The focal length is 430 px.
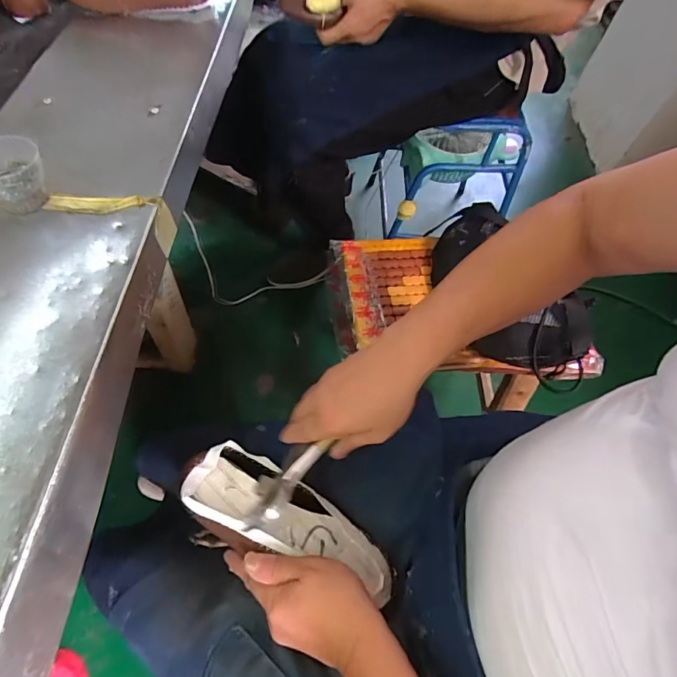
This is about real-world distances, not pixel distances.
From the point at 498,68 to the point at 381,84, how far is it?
0.639ft

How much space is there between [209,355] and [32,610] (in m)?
0.791

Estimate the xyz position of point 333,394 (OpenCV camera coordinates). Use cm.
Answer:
(-0.6, 4.8, 38.4)

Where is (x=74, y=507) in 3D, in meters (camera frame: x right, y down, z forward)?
(-0.189, 0.120, 0.299)

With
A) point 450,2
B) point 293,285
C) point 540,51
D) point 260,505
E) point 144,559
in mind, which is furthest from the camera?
point 293,285

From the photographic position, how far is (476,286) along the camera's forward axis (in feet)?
1.243

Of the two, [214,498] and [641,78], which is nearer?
[214,498]

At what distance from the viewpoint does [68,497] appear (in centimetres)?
29.6

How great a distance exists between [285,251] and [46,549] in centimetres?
97.4

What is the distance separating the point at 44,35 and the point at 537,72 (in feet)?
2.667

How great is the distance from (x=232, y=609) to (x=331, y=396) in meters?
0.225

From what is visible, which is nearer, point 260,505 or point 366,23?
point 260,505

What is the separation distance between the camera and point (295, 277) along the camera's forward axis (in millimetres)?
1154

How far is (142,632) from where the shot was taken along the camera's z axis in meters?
0.439

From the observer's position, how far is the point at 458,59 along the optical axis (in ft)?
2.269

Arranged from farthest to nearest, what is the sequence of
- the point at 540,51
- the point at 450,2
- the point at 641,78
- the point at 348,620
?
the point at 641,78
the point at 540,51
the point at 450,2
the point at 348,620

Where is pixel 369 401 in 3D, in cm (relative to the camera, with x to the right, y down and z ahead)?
(2.5, 5.3, 37.9)

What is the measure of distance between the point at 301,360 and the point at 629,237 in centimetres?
82.1

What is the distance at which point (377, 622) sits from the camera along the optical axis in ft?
1.158

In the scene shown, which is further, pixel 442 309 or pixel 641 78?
pixel 641 78

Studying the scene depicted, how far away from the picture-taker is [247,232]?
4.029 ft

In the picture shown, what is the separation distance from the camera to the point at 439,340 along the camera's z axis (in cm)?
37.9

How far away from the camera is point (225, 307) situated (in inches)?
42.82
